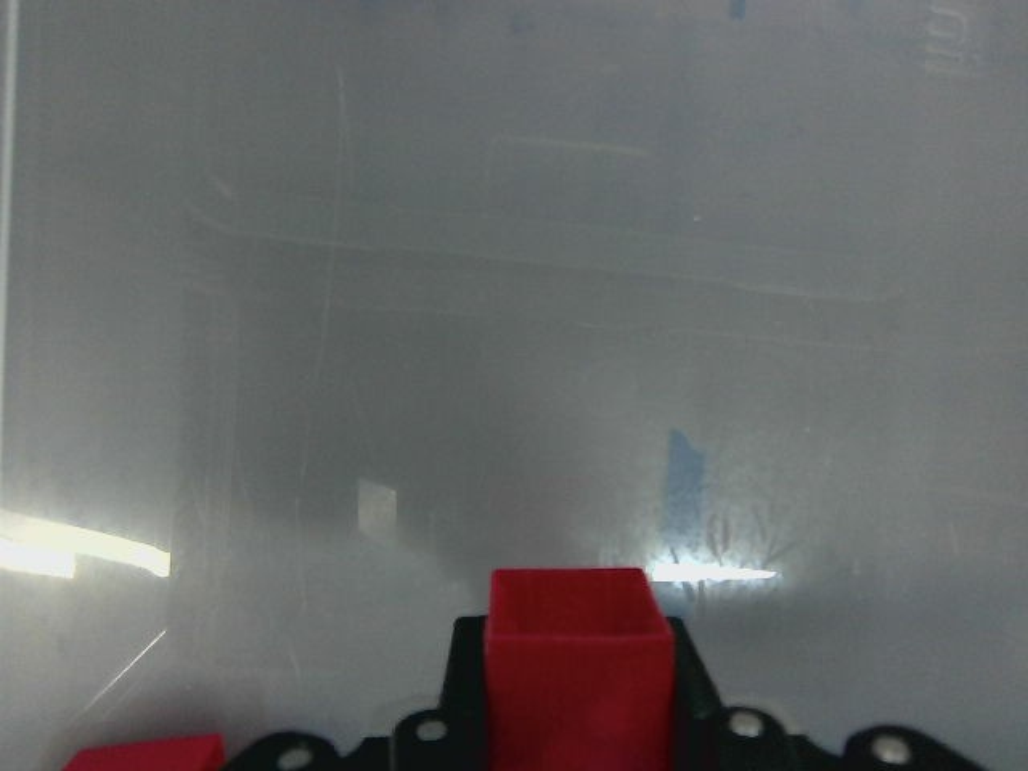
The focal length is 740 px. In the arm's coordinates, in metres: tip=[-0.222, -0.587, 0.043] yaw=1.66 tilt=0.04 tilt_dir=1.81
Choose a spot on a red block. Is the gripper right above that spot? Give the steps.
Red block: at (580, 641)
Where the gripper would land: (575, 655)
Error right in the picture ≈ -0.002 m
Error up in the picture ≈ 0.018 m
Picture right, in the arm's axes = (cos(yaw), sin(yaw)) = (cos(1.66), sin(1.66)) = (-0.089, 0.996)
Picture up, in the arm's axes = (-sin(yaw), cos(yaw)) = (-0.996, -0.089)
Move = error right × picture right + error up × picture up = -0.002 × (-0.089, 0.996) + 0.018 × (-0.996, -0.089) = (-0.018, -0.004) m
Goal = tip + move = (-0.222, -0.587) + (-0.018, -0.004) = (-0.240, -0.591) m
Distance to move = √((-0.018)² + (-0.004)²) = 0.018 m
Lined up (within 0.02 m)? 0.018 < 0.02, so yes
